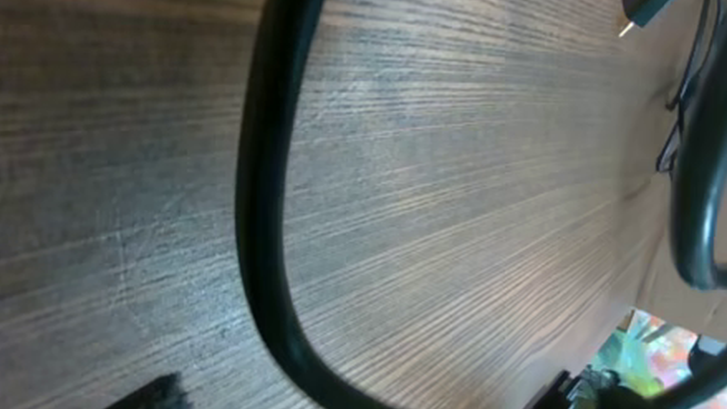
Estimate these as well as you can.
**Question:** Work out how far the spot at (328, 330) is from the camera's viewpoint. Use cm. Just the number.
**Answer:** 19.3

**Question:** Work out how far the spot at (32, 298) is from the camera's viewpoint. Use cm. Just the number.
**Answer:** 11.0

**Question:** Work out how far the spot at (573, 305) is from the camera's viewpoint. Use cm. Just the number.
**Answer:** 49.5

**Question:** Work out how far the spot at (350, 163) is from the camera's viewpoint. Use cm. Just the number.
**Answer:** 16.9

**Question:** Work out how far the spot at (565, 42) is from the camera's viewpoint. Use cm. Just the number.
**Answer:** 26.5

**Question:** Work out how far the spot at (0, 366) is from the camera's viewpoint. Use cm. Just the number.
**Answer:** 11.0

